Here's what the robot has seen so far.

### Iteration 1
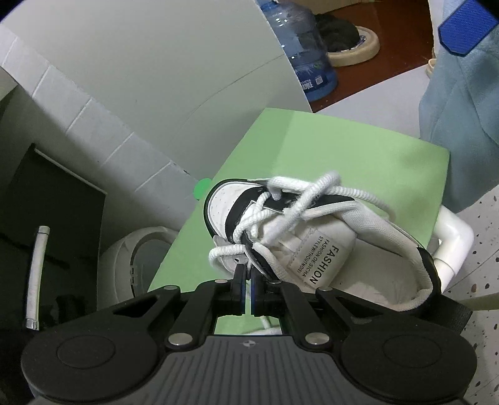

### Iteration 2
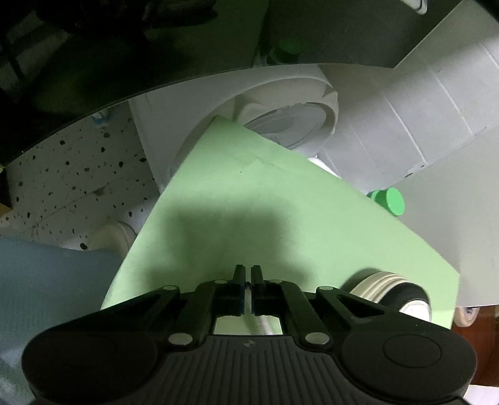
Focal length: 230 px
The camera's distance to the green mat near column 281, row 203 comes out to 8.3 inches.
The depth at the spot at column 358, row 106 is 13.7 inches.
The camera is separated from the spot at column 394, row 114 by 11.6 inches.
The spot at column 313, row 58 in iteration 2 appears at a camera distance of 6.4 inches.
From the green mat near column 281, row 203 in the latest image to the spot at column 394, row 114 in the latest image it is 10.6 inches.
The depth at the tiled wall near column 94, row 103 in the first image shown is 10.8 inches.
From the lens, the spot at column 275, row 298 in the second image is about 4.2 inches away.
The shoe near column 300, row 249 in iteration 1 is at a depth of 6.4 inches.
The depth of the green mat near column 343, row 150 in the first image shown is 10.7 inches.
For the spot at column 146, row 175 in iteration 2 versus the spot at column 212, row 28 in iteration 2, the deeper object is the spot at column 146, row 175 in iteration 2.
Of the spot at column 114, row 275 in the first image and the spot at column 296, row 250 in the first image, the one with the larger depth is the spot at column 114, row 275 in the first image.
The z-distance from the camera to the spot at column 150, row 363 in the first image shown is 1.8 inches.
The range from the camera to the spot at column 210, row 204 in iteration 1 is 9.5 inches.
